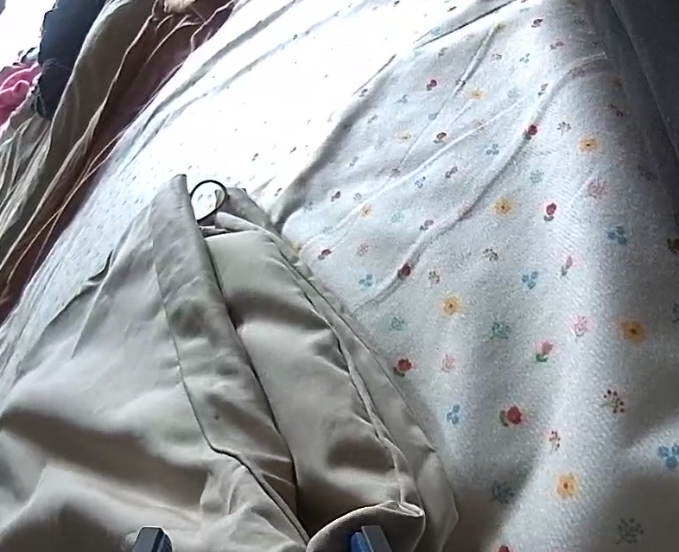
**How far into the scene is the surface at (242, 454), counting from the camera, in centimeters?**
15.4 centimeters

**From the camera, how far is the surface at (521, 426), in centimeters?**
16.6 centimeters

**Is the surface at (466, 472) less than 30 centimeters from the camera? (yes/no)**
Yes

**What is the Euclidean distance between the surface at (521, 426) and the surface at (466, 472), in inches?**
1.0 inches

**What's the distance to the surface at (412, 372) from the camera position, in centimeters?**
20.8 centimeters

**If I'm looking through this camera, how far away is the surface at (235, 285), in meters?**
0.233 meters

